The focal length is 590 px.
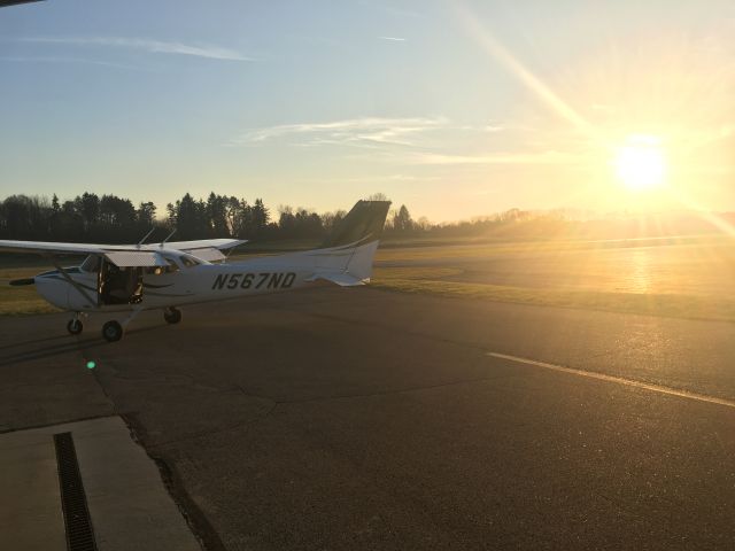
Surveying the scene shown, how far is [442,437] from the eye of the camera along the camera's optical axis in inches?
261

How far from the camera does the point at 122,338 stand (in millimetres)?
14781

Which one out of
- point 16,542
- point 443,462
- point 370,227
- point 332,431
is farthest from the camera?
point 370,227

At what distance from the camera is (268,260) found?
16656 millimetres

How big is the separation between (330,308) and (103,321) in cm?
726

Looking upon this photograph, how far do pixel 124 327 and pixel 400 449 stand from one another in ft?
35.9

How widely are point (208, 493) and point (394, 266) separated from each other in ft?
134

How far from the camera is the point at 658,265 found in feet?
135

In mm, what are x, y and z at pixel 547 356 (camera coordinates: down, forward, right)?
(1541, 11188, 3421)

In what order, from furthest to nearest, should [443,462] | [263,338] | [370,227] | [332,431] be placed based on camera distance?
[370,227], [263,338], [332,431], [443,462]

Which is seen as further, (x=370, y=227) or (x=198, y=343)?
(x=370, y=227)

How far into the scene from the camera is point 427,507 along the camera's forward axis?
192 inches

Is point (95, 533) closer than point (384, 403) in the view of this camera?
Yes

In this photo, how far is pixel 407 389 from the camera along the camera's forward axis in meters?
8.91

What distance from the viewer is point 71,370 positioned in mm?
11039

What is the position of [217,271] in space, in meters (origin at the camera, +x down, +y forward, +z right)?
(-0.11, 16.08, -4.10)

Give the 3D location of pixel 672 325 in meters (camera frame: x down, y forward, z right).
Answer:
(1.25, 14.66, 7.61)

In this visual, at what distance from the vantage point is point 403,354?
38.7 feet

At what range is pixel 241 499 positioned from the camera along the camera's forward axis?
16.8 ft

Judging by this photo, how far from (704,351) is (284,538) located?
32.4ft

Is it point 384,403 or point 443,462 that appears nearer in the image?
point 443,462

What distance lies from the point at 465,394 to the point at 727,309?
12342 mm

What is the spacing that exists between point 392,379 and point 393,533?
518 cm
